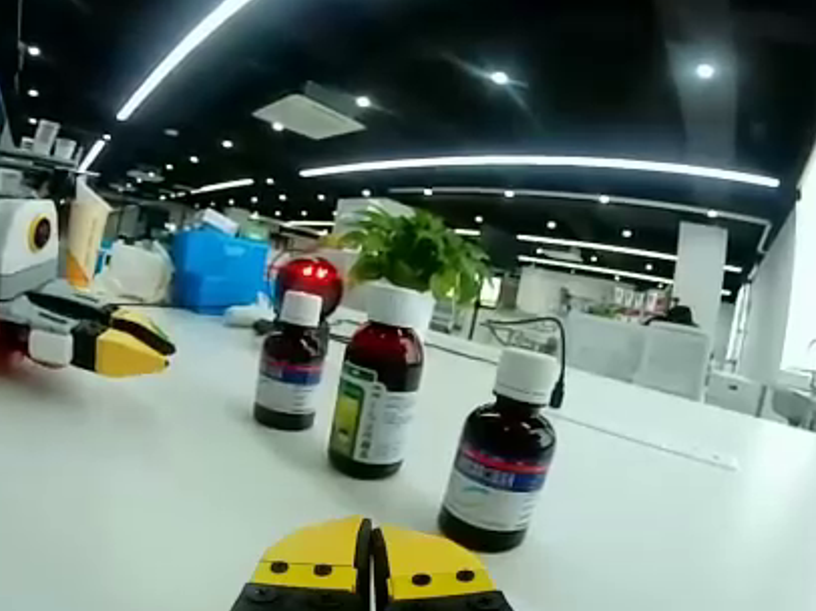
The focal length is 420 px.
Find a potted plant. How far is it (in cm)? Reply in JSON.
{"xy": [415, 254], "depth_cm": 96.0}
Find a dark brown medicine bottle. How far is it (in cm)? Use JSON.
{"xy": [509, 437], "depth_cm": 18.2}
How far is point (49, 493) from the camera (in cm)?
14.3
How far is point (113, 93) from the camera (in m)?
3.907
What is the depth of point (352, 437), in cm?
24.4
